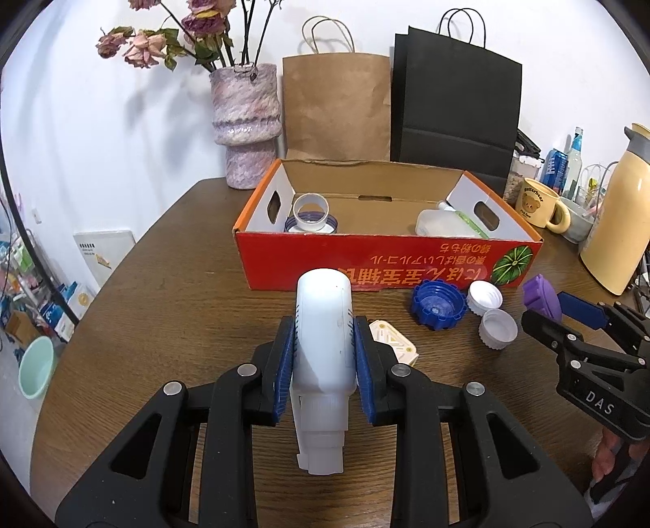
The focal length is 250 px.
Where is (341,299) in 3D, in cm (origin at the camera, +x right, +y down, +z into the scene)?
(0.9, 1.9, 11.5)

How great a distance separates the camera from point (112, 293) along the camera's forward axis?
227 mm

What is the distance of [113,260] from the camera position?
2.311 ft

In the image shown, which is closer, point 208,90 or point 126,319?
point 126,319

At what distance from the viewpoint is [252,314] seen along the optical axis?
21.9 cm

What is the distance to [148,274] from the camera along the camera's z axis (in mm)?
257

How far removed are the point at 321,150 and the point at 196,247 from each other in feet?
0.95

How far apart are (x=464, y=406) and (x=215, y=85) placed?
48.2cm

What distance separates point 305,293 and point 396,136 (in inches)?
15.55

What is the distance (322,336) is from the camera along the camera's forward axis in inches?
4.04

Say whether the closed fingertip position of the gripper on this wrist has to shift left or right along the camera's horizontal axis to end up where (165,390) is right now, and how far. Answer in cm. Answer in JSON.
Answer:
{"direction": "left", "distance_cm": 5.0}

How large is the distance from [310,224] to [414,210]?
189mm

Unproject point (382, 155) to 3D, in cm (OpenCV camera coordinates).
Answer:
(11.2, -19.1, 43.3)

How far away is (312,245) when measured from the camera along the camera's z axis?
203 millimetres

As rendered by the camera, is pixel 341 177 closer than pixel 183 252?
No

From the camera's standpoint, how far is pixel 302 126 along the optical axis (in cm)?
42.6

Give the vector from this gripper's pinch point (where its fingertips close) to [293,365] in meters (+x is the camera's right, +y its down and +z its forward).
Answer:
(-0.013, 0.012, -0.030)

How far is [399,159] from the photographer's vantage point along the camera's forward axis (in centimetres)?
40.5

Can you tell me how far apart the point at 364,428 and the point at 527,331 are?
13.3 cm

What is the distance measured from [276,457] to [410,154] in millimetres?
454

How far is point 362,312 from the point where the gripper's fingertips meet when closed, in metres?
0.10

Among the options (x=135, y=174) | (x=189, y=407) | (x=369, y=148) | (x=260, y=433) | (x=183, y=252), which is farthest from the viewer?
(x=135, y=174)

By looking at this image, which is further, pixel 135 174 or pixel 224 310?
pixel 135 174

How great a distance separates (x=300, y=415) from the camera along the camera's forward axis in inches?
3.67

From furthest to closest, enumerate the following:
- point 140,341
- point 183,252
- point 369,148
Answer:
point 369,148 → point 183,252 → point 140,341

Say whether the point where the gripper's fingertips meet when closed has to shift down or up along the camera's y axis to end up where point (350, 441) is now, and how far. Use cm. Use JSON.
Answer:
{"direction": "down", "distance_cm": 8.6}

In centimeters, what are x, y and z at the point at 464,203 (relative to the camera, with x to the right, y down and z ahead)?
(23.2, -8.8, 35.7)
